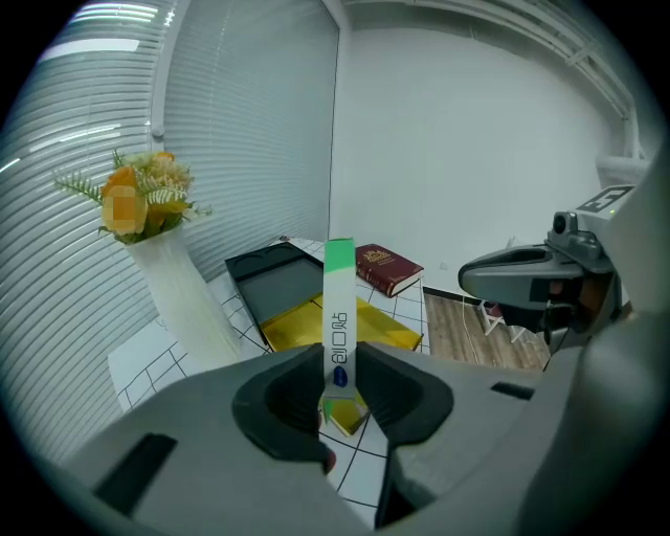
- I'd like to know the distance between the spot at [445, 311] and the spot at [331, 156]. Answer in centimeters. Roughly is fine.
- I get 179 centimeters.
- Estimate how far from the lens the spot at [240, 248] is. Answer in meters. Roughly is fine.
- 0.55 meters, roughly.
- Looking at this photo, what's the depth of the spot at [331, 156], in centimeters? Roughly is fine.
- The spot at [331, 156] sits about 107 centimeters away.
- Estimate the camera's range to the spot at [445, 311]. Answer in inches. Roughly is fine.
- Approximately 56 inches.
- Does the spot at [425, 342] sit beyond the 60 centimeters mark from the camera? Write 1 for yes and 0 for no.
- 0
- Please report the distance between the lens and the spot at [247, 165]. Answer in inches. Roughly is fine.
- Roughly 19 inches.
